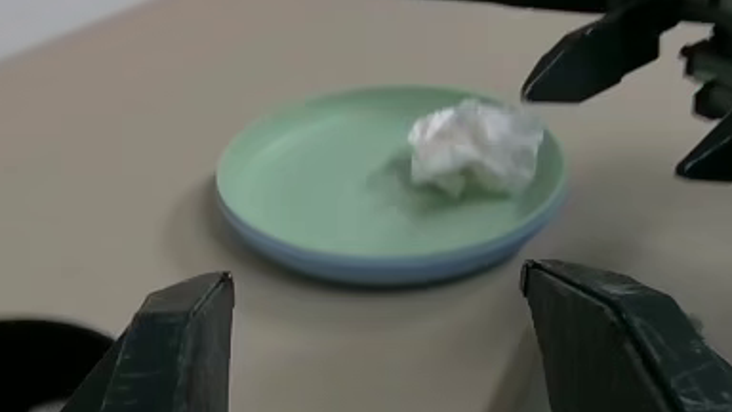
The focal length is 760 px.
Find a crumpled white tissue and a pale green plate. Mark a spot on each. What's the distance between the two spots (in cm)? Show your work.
Crumpled white tissue: at (475, 144), depth: about 38.4 cm
Pale green plate: at (325, 168), depth: about 46.9 cm
Gap across the image: about 7.5 cm
Depth gap = 46.9 - 38.4 = 8.5 cm
Distance = sqrt(gap across the image^2 + depth gap^2) = sqrt(7.5^2 + 8.5^2) = 11.3 cm
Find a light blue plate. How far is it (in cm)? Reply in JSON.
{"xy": [365, 267], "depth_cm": 35.1}
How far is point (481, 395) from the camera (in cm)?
30.0
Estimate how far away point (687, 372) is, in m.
0.07
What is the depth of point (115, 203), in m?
0.46
